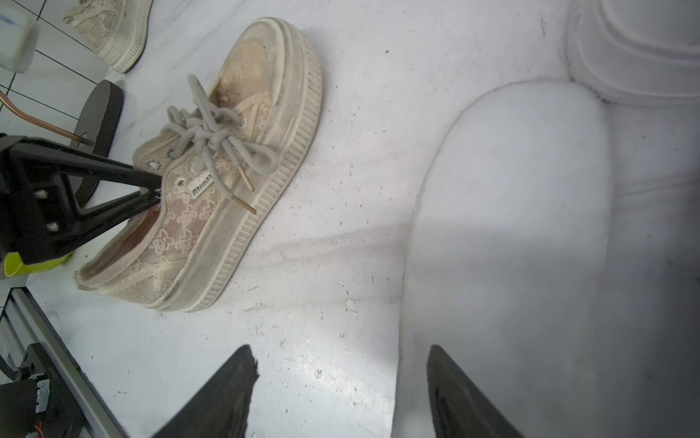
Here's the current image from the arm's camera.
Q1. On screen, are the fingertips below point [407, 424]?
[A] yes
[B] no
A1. [B]

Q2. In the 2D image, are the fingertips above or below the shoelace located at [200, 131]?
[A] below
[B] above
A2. [A]

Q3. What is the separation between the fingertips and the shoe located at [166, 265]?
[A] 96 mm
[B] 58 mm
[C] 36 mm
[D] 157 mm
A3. [D]

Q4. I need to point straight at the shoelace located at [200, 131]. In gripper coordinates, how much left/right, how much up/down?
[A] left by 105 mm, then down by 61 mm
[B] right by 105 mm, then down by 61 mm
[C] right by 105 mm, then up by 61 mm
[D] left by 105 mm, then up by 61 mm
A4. [D]

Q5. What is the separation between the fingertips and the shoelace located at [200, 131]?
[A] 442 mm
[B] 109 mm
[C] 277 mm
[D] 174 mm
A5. [D]

